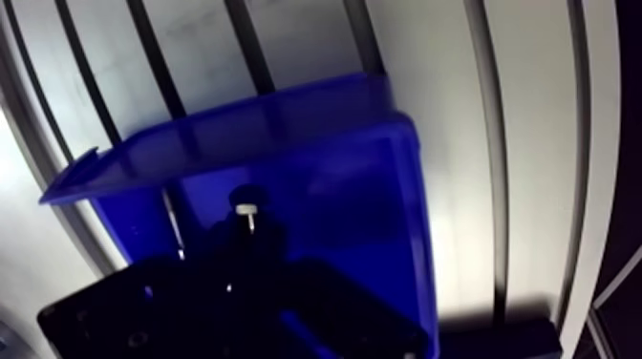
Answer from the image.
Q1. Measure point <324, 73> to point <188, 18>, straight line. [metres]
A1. The distance is about 0.070 m.

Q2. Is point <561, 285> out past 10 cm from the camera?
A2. yep

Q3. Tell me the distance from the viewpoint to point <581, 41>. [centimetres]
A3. Roughly 12.9 cm.

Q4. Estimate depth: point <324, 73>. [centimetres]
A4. 15.6 cm from the camera.

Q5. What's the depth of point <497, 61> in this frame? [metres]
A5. Maybe 0.140 m.

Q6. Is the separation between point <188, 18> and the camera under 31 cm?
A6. yep

